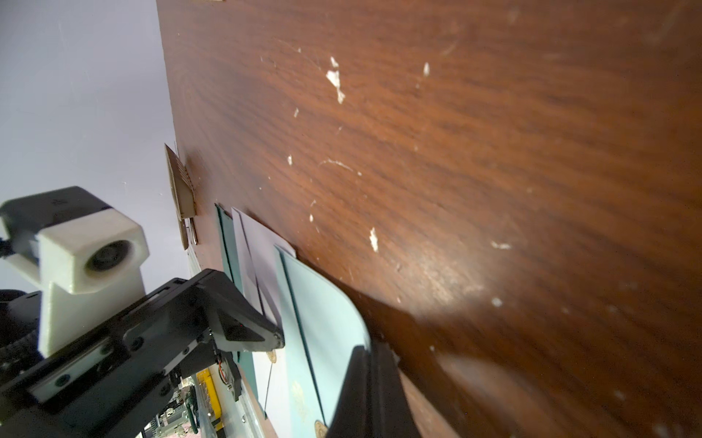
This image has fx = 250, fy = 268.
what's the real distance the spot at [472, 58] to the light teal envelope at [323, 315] Roughly 11.7 centimeters.
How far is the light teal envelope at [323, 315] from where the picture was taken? Roughly 12.8 centimeters.
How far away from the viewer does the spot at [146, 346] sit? Roughly 16.4 centimeters.
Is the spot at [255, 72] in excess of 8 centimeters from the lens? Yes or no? Yes.
